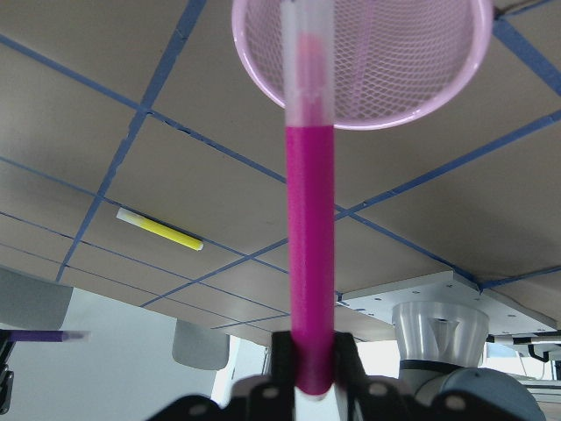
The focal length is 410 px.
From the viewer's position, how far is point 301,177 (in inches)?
4.94

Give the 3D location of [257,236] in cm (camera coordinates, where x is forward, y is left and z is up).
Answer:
(57.2, 3.5, -3.6)

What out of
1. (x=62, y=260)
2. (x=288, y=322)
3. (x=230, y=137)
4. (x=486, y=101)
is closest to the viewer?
(x=486, y=101)

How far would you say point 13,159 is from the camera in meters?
0.501

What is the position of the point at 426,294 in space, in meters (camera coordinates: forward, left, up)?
(0.605, -0.214, -0.124)

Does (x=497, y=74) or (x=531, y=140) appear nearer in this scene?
(x=497, y=74)

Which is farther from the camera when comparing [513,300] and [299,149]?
[513,300]

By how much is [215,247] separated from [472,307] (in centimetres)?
40.5

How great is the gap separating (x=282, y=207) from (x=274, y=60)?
0.313 m

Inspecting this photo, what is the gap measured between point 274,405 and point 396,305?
2.010ft

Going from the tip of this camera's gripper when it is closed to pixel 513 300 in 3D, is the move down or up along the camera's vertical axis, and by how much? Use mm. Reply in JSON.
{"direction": "down", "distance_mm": 74}

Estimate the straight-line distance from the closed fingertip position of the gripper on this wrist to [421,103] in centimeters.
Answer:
11.2

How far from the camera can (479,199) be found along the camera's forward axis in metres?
0.390

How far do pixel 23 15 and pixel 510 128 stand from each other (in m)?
0.366

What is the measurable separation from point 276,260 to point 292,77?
0.538 metres

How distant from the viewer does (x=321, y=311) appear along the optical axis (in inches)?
5.40

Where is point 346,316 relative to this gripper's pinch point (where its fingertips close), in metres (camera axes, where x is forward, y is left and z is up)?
(0.695, -0.123, -0.164)

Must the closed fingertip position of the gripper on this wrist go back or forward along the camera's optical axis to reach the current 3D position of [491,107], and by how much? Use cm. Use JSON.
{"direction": "forward", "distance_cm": 12.7}

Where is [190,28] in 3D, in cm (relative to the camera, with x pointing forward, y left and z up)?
(27.7, 6.2, 12.4)

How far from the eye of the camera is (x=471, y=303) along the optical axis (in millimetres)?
603

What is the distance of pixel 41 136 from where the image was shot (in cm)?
44.1

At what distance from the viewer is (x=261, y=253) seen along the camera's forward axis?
24.73 inches

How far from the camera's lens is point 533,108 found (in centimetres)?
28.0

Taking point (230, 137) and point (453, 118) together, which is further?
point (230, 137)

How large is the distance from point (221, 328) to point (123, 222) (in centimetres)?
73.6

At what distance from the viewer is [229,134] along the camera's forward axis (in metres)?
0.374

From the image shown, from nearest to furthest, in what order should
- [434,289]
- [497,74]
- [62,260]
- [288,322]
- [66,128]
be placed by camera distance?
[497,74] → [66,128] → [434,289] → [62,260] → [288,322]
